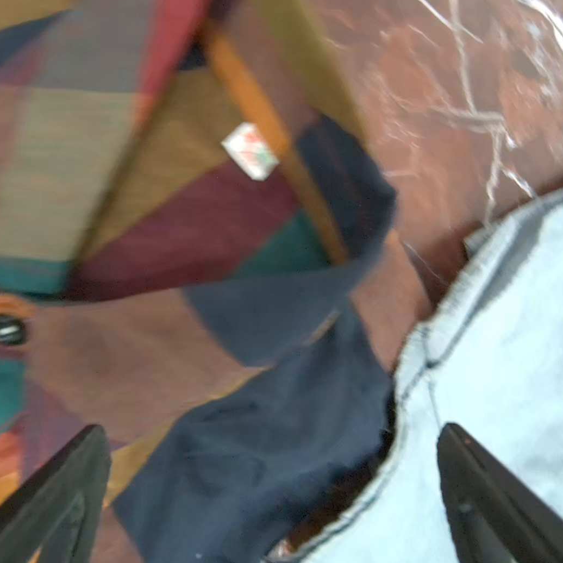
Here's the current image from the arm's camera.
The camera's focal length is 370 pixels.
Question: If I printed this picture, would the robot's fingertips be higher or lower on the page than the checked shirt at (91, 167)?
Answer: lower

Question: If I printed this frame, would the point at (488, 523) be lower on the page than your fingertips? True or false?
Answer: true

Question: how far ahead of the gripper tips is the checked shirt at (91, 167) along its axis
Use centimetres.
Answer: approx. 4.8 cm

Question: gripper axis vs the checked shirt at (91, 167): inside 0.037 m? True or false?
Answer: false

